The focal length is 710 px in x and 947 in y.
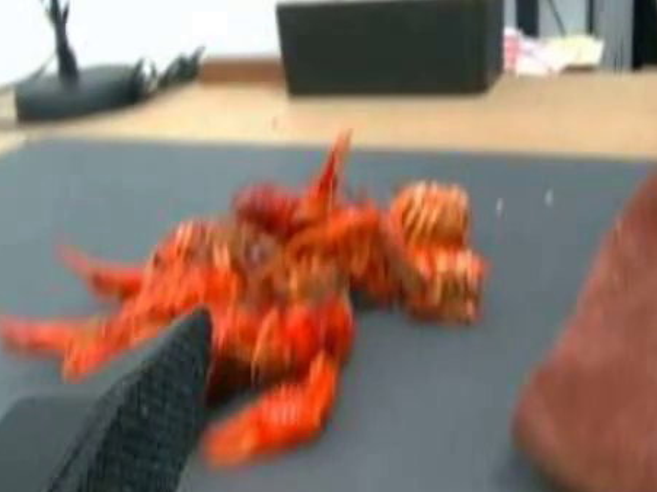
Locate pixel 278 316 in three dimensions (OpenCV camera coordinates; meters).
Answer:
(-0.021, 0.024, 0.326)

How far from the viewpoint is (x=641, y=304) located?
27.8 centimetres

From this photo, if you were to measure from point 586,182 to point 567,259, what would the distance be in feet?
0.379

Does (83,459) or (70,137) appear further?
(70,137)

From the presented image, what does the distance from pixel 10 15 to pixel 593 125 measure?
884 millimetres

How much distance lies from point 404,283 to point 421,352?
1.41 inches

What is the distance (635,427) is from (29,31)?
3.546ft

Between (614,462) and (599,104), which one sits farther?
(599,104)

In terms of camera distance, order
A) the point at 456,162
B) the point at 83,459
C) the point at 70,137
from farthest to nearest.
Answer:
1. the point at 70,137
2. the point at 456,162
3. the point at 83,459

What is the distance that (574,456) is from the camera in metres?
0.221

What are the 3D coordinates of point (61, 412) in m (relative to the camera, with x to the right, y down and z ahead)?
(-0.033, 0.016, 0.096)

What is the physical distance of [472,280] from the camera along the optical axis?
34.4 cm

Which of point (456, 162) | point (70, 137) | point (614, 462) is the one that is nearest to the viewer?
point (614, 462)

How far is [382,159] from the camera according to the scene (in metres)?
0.595

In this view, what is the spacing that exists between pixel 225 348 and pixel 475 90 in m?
0.492

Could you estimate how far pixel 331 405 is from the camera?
0.961 feet

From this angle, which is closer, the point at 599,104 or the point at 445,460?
the point at 445,460

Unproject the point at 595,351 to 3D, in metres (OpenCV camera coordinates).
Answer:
(0.097, 0.029, 0.246)

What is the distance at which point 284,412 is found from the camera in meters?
0.287

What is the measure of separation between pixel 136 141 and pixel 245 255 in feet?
1.267

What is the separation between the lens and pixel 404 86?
2.490 ft

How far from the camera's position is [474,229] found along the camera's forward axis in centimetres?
44.7

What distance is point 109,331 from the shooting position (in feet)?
1.122
